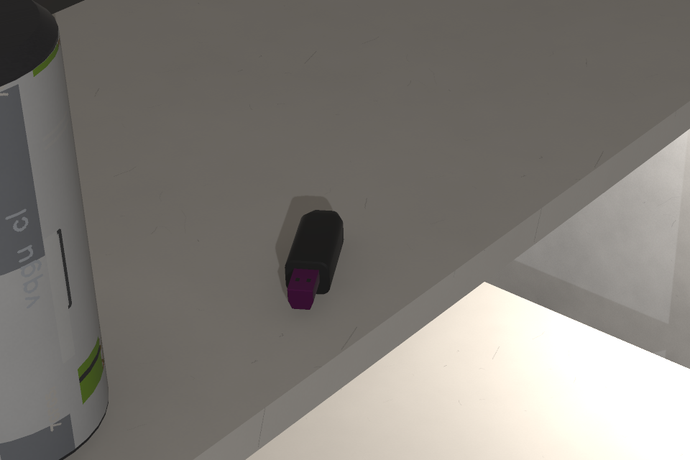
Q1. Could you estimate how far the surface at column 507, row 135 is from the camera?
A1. ~0.575 metres

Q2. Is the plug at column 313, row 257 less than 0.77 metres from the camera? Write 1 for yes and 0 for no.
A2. 1

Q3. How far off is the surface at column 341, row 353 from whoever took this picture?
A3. ~0.464 metres

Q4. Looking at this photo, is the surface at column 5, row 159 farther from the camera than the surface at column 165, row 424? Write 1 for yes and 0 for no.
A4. 0

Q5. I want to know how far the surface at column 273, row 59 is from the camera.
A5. ~0.636 metres

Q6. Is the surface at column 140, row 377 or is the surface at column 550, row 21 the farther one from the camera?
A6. The surface at column 550, row 21

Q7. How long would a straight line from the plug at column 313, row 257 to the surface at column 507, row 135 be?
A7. ~0.122 metres

